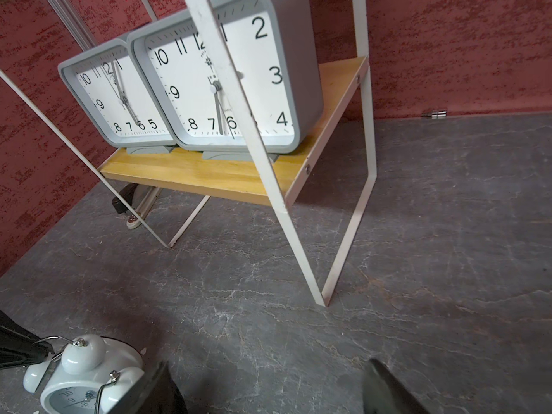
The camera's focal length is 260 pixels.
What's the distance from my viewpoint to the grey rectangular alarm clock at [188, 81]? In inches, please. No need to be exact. 9 inches.
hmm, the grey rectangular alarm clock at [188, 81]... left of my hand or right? Left.
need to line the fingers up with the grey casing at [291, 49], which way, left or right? Right.
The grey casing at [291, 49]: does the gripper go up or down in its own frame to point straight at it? Up.
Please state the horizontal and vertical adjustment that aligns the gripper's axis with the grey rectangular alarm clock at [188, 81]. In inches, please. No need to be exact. Left: 3 inches, up: 4 inches.
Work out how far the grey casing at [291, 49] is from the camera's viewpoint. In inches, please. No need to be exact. 6 inches.
